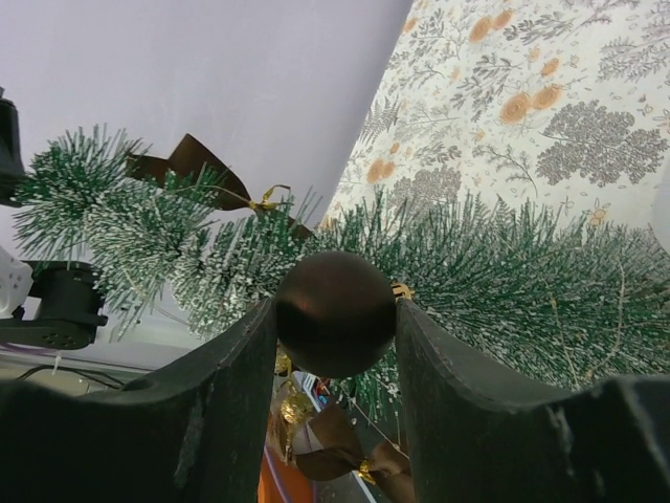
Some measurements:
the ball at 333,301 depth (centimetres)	13.6
